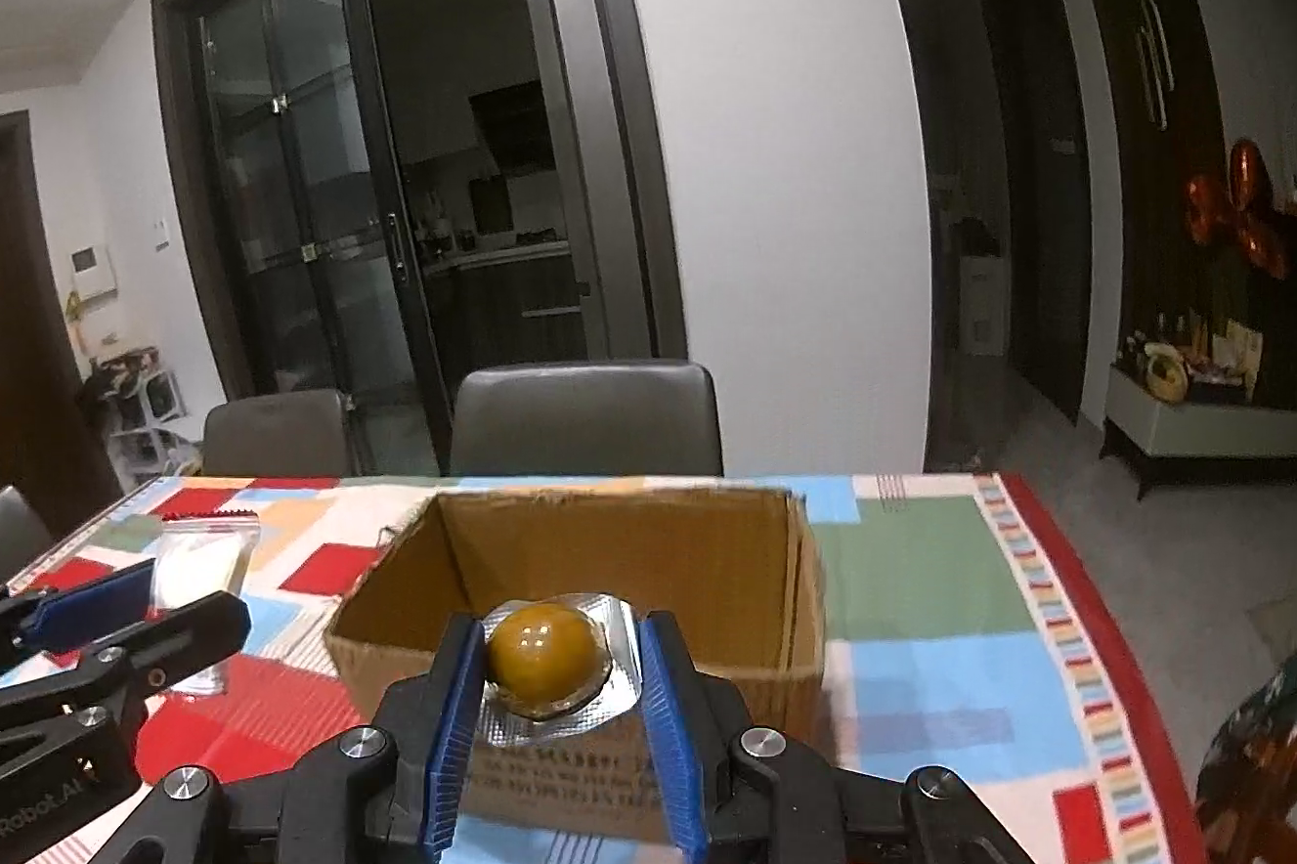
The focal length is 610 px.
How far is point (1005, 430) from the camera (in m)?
2.071
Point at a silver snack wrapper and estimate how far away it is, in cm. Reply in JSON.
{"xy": [499, 725], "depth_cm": 12.2}
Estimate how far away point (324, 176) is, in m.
1.560
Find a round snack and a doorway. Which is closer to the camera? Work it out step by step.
Round snack: at (548, 659), depth ≈ 11.7 cm
Doorway: at (1053, 351), depth ≈ 217.6 cm
Compare the depths: 11.7 < 217.6
Answer: round snack
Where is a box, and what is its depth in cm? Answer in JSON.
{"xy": [727, 558], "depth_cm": 35.5}
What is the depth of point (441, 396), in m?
1.756
